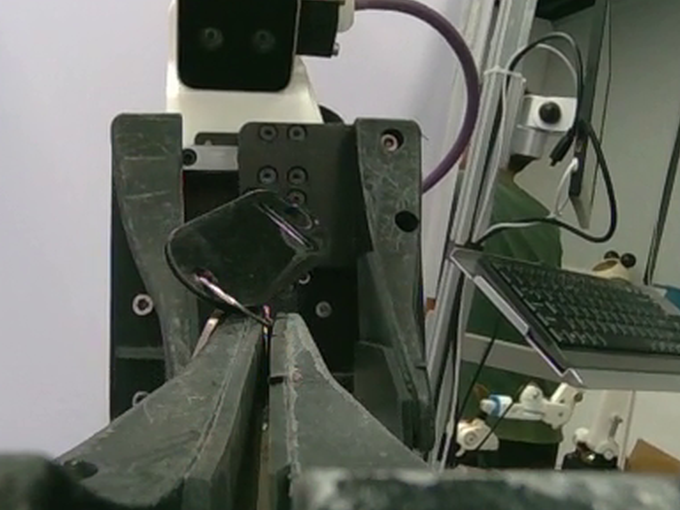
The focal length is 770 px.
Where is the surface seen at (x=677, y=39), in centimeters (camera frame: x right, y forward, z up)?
(170.7, 395.2, 109.4)

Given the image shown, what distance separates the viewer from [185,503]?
6.2 centimetres

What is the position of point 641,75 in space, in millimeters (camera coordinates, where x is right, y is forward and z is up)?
(1614, 4179, 966)

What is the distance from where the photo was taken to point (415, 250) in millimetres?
226

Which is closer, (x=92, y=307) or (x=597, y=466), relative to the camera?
(x=92, y=307)

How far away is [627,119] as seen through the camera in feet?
13.752

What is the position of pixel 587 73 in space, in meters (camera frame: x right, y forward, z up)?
(0.243, 0.767, 0.180)

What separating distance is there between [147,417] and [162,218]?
146 millimetres

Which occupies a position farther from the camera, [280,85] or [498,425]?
[498,425]

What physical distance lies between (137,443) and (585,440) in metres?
1.557

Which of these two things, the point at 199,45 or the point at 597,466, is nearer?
the point at 199,45

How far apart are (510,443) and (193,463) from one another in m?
1.510

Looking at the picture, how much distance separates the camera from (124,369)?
0.235 metres

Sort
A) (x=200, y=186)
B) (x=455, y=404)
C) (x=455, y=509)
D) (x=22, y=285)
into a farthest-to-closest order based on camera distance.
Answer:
1. (x=455, y=404)
2. (x=22, y=285)
3. (x=200, y=186)
4. (x=455, y=509)

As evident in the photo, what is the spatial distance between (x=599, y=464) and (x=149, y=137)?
1440 mm

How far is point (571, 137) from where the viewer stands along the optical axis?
733 millimetres

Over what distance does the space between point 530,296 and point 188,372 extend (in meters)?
0.672

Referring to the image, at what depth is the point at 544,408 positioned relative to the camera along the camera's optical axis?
1.496 m

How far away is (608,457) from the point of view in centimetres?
148.9

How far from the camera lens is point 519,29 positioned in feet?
2.704

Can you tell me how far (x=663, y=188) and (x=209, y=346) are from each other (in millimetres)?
4009

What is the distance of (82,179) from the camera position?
80.4 centimetres

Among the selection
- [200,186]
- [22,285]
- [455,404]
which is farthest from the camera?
[455,404]
